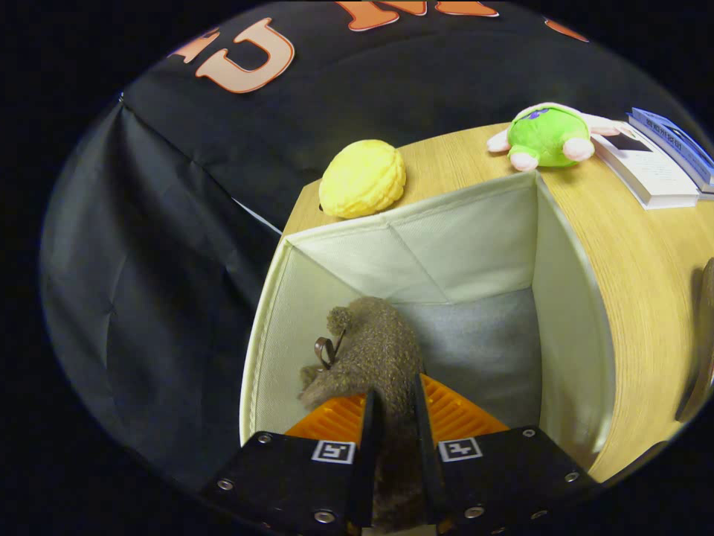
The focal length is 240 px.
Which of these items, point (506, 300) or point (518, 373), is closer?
point (518, 373)

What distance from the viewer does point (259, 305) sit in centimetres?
15.8

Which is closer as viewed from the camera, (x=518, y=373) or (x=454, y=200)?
(x=454, y=200)

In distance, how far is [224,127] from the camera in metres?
0.551

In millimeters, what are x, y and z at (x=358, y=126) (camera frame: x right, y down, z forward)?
(-11, -418, 529)

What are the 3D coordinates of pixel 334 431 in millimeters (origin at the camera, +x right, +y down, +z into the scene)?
(-12, 75, 77)

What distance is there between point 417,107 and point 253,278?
72.5 centimetres

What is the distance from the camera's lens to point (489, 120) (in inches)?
16.42

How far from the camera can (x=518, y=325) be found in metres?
0.194

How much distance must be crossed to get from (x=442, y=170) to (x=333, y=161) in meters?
0.193

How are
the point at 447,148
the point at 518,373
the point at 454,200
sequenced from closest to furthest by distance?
the point at 454,200, the point at 518,373, the point at 447,148

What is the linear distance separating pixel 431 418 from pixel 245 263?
761 mm

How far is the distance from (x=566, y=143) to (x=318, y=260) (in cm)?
32.1

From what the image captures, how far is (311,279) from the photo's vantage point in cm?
19.8

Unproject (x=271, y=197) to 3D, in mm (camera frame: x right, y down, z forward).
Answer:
(-307, -281, 789)

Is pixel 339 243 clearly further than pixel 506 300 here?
No

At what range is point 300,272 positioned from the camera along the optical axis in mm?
191

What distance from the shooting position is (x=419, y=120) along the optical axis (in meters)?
0.478

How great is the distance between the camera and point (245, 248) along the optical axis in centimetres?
73.4

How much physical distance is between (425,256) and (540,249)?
0.284 ft

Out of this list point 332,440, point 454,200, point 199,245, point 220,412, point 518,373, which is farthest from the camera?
point 199,245

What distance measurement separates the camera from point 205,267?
65.8 centimetres

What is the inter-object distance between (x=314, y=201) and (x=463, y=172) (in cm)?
35.7
